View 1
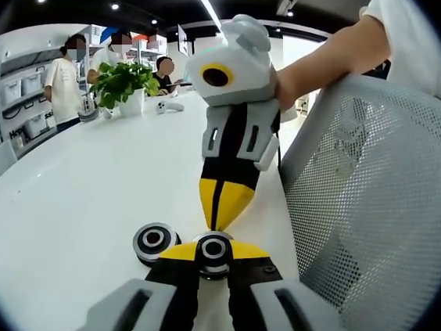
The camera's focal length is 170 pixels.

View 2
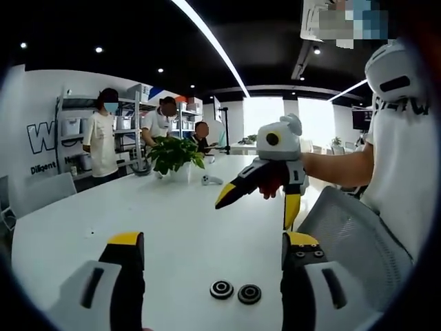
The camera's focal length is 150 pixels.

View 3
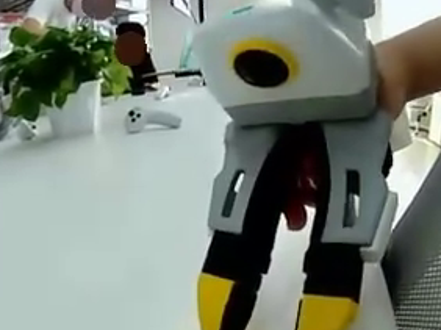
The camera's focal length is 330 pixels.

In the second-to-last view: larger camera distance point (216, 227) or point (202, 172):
point (202, 172)
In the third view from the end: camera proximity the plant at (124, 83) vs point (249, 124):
point (249, 124)
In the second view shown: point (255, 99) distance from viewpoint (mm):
5236
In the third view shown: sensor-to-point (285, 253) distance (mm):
237
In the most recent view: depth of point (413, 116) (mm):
4407
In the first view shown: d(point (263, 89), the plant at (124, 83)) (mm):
729
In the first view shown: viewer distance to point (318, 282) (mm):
103
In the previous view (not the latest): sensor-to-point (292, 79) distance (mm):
3853
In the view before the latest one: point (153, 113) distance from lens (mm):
1530
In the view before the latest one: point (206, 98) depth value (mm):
5558
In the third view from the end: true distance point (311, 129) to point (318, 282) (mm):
209
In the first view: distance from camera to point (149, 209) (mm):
182
